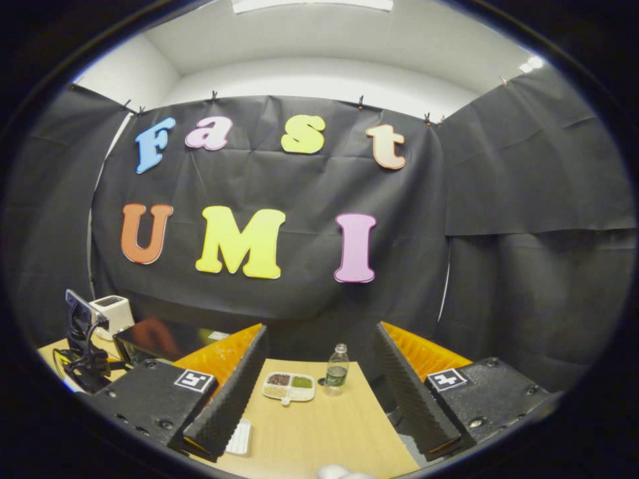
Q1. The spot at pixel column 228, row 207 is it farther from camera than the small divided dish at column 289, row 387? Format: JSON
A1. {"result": true}

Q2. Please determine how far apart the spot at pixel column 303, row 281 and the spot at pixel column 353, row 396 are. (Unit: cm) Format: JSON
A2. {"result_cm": 51.4}

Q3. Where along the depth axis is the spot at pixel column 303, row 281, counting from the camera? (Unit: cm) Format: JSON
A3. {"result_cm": 79.0}

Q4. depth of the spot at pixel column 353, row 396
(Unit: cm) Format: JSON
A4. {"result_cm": 48.4}

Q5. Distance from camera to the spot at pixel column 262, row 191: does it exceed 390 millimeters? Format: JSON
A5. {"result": true}

